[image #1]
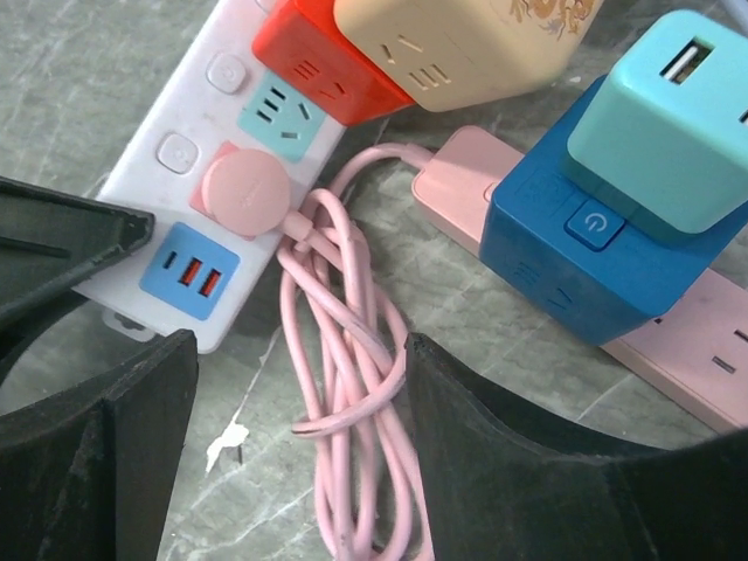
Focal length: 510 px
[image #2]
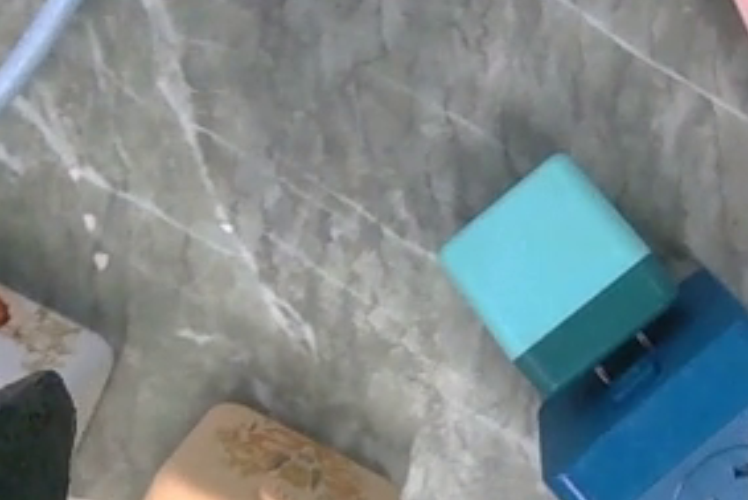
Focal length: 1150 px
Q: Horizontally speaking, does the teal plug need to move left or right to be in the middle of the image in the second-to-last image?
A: left
